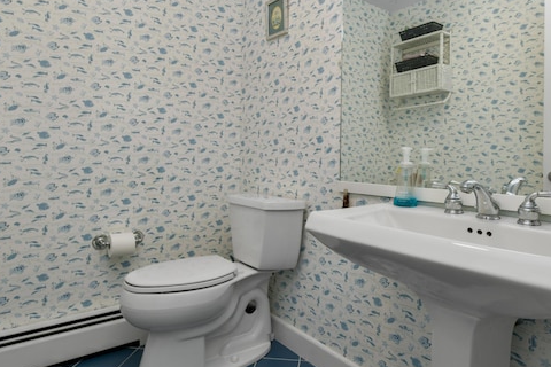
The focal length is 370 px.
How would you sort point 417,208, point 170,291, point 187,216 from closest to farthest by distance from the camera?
point 417,208 → point 170,291 → point 187,216

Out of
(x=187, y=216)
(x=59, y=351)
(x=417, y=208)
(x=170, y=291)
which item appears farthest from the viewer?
(x=187, y=216)

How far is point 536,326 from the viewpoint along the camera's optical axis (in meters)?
0.99

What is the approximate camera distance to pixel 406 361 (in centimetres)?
134

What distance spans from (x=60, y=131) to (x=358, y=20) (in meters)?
1.41

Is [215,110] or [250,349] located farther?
[215,110]

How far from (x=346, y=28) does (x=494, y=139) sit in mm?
788

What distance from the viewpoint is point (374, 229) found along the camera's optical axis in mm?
848

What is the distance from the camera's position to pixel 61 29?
1685 millimetres

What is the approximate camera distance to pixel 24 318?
171 cm

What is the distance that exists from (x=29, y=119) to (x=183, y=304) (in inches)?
41.3

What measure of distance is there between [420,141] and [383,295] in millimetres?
598

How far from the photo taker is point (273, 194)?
6.48ft

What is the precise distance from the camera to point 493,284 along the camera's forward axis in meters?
0.65

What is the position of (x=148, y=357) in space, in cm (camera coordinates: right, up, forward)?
(-51, -69, 156)

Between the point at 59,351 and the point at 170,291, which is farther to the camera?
the point at 59,351

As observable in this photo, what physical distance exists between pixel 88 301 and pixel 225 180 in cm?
89

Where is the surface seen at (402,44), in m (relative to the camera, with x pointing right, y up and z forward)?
(0.47, 0.52, 1.31)

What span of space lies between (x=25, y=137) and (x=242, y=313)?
1.25 metres

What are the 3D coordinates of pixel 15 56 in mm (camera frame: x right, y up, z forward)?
(-1105, 544, 1603)

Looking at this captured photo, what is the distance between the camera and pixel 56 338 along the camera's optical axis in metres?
1.74

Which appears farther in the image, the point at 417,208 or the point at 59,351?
the point at 59,351

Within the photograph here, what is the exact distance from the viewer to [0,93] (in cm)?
159
